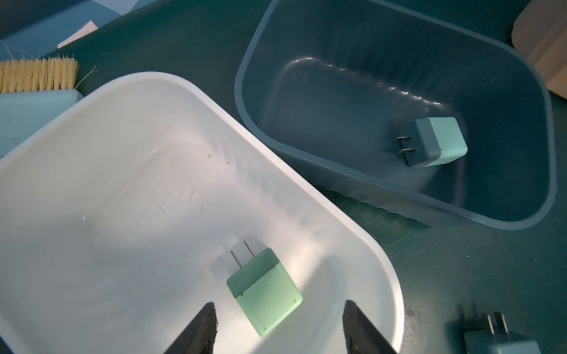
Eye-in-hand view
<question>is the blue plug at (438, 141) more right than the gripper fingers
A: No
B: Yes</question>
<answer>B: Yes</answer>
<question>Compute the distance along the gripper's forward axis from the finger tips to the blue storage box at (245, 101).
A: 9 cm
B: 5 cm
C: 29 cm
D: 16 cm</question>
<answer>A: 9 cm</answer>
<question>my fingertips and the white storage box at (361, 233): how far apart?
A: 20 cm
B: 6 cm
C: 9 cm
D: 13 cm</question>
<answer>B: 6 cm</answer>
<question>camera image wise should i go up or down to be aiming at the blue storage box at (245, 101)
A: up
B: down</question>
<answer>A: up</answer>
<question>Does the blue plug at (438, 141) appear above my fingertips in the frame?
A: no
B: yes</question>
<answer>B: yes</answer>
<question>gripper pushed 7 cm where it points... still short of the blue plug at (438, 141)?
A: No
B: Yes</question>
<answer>B: Yes</answer>
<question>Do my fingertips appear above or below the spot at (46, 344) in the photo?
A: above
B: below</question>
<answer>A: above</answer>
